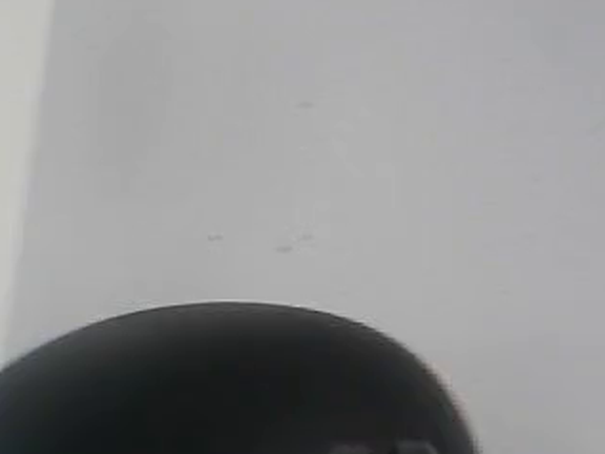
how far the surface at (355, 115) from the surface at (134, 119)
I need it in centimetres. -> 26.8
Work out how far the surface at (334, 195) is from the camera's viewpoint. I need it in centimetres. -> 83.1
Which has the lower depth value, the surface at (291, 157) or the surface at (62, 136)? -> surface at (291, 157)
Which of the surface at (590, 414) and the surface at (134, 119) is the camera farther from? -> surface at (134, 119)
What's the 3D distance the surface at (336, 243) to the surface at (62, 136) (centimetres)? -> 37.4
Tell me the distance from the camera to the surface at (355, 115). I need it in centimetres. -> 81.7
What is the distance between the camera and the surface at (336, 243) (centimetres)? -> 82.9
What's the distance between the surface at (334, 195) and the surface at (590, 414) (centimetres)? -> 29.1
